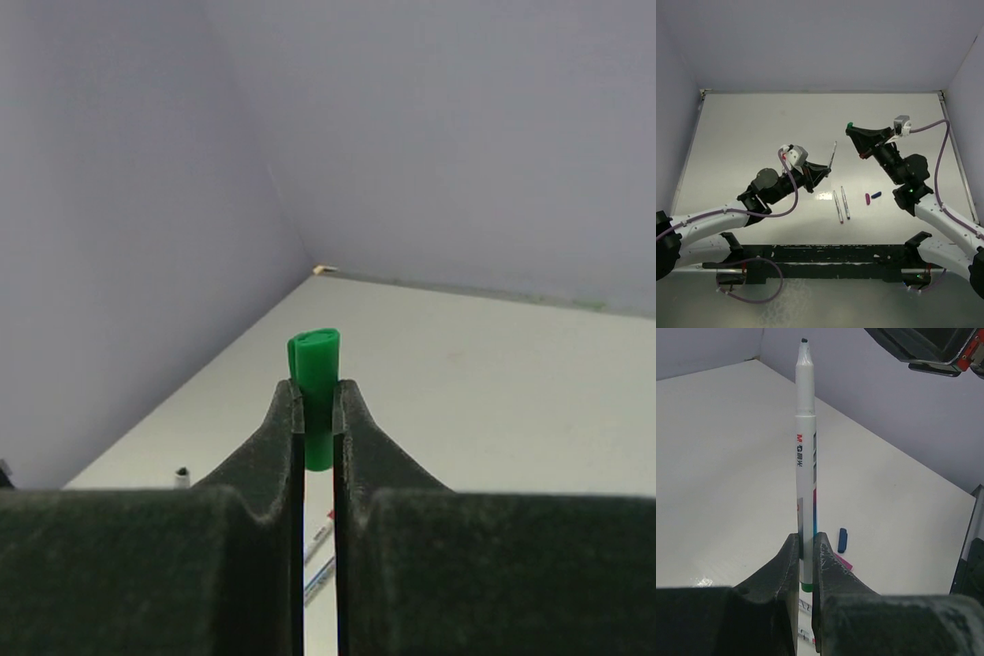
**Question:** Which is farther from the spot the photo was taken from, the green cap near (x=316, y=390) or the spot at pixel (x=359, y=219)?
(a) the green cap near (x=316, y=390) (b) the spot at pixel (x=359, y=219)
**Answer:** (b) the spot at pixel (x=359, y=219)

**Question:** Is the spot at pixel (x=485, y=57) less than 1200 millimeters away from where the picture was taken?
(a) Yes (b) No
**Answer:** (a) Yes

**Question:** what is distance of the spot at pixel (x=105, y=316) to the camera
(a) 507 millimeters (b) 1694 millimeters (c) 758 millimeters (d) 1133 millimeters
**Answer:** (c) 758 millimeters

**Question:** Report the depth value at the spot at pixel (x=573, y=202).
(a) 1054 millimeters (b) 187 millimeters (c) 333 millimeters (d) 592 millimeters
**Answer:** (d) 592 millimeters

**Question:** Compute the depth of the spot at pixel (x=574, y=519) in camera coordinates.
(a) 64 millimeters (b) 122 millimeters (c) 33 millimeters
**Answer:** (c) 33 millimeters

